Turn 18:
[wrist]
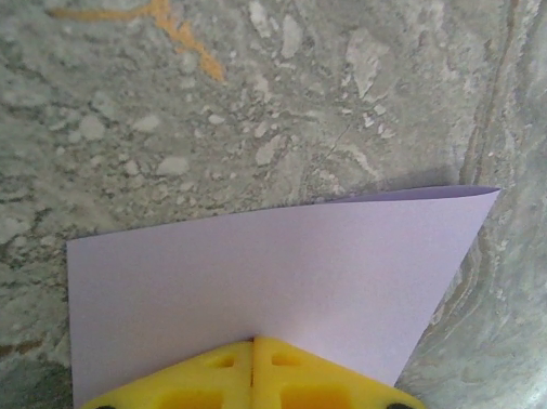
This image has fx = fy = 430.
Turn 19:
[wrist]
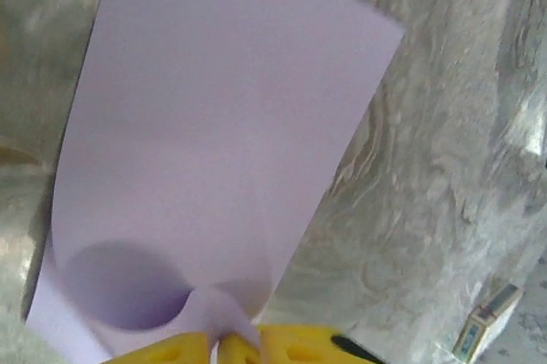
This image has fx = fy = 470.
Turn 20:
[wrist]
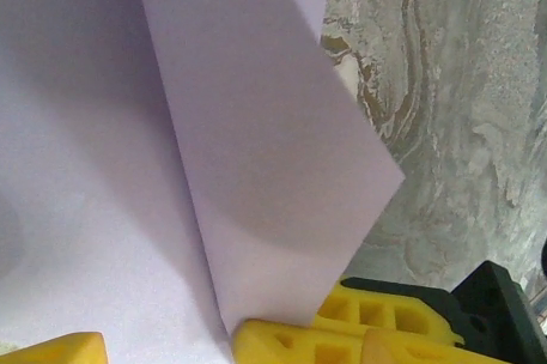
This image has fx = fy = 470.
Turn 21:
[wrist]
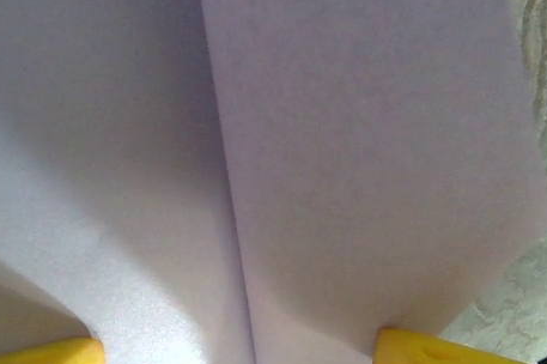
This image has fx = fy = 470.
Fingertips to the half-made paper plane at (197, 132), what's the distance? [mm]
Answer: approx. 46 mm
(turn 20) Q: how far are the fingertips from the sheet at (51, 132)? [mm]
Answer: approx. 57 mm
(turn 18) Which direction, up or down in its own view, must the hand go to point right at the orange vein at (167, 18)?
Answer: up
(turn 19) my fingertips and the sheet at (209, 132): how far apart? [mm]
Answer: approx. 58 mm
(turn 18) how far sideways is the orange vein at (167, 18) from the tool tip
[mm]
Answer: left 10 mm
